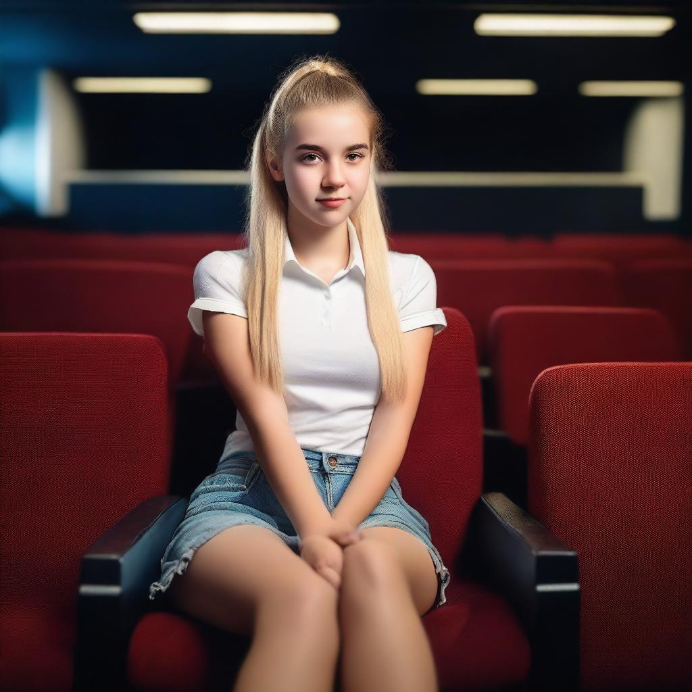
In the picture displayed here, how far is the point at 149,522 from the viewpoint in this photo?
930 mm

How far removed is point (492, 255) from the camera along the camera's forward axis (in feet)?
8.75

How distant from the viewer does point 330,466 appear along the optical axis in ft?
3.40

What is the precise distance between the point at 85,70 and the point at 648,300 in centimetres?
597

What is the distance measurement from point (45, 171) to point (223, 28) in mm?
2475

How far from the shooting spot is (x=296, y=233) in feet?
3.68

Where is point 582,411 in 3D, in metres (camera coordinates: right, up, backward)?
(0.32, -0.09, -1.02)

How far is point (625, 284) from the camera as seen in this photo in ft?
7.42

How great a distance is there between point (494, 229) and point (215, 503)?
19.0 feet

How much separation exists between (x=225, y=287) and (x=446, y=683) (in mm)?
574

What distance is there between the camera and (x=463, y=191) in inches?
255

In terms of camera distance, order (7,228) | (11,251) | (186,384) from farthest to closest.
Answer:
(7,228) → (11,251) → (186,384)

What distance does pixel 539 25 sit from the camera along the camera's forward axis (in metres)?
4.80

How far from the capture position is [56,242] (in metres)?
2.57

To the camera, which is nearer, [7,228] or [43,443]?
[43,443]

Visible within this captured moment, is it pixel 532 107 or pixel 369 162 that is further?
pixel 532 107

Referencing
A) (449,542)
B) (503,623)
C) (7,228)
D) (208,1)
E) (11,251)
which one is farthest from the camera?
(7,228)

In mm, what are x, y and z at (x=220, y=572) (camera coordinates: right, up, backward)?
(-141, -255, -860)

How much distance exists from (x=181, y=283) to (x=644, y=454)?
0.99 metres

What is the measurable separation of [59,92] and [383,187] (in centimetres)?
307

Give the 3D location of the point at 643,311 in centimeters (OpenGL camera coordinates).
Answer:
(61, 7, -157)

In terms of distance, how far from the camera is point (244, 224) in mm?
1206

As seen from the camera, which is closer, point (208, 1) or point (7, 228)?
point (208, 1)
